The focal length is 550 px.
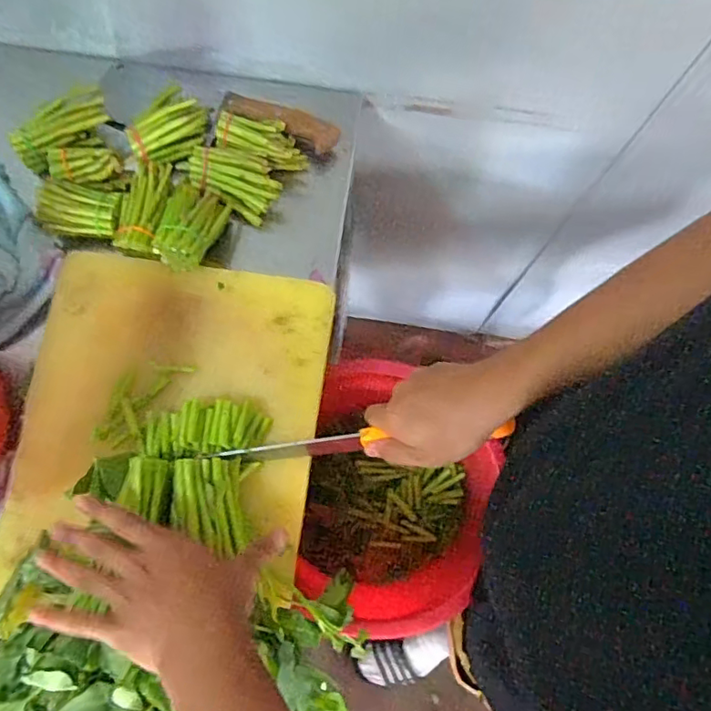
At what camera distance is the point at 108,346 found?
1.971 ft

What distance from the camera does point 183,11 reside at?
0.64 m

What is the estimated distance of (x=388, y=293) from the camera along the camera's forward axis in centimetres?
132.7

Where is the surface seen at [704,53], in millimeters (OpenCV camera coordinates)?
(360, -310, 611)

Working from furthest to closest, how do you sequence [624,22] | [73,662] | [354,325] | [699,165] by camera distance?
1. [354,325]
2. [699,165]
3. [624,22]
4. [73,662]

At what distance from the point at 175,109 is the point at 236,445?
382 millimetres

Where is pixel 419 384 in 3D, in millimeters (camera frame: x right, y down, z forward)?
(56, 27, 488)

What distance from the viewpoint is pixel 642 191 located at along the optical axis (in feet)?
2.69

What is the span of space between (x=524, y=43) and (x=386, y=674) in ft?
4.02

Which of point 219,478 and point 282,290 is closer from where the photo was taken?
point 219,478

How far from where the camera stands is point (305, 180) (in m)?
0.70

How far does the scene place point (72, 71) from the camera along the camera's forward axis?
2.374 feet

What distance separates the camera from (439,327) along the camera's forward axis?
145.9cm

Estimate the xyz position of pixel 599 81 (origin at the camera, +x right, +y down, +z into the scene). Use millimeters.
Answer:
(277, -310, 666)

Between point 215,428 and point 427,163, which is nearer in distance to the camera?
point 215,428

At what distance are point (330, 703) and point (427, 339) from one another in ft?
3.71

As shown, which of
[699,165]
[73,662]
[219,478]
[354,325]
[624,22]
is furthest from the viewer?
[354,325]

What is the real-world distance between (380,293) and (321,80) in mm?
666

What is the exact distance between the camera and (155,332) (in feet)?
1.96

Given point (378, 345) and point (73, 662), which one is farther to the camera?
point (378, 345)

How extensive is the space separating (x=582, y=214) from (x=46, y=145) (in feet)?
2.47

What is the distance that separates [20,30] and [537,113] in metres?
0.63

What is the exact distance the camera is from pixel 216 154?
623 mm
